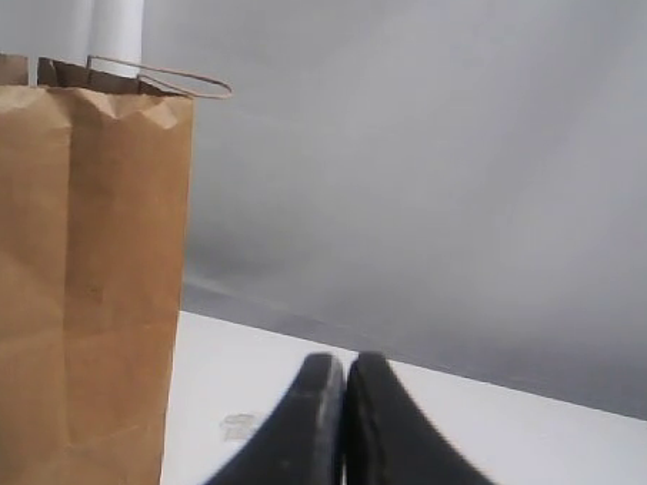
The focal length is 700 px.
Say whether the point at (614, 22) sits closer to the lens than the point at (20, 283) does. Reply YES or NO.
NO
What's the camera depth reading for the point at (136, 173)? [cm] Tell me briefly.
39.0 cm from the camera.
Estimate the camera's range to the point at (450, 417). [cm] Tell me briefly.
Somewhere near 64.2 cm.
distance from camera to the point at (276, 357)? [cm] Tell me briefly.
71.9 cm or so.
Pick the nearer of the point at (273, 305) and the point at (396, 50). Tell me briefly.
the point at (396, 50)
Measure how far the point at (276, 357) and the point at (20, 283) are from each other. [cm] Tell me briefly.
About 37.9 cm apart.
